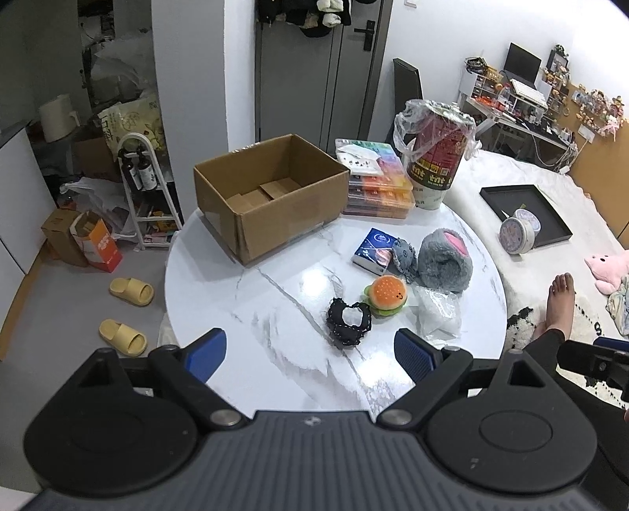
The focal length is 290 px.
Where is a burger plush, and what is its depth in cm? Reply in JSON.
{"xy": [387, 295], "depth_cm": 37.3}
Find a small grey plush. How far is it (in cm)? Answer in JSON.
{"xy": [444, 261], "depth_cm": 40.0}
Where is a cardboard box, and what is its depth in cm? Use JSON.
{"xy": [263, 194], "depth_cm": 53.3}
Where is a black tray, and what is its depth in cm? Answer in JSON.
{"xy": [512, 197], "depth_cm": 111.1}
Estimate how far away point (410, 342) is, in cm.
12.3
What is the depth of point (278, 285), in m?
0.409
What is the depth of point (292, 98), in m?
1.720
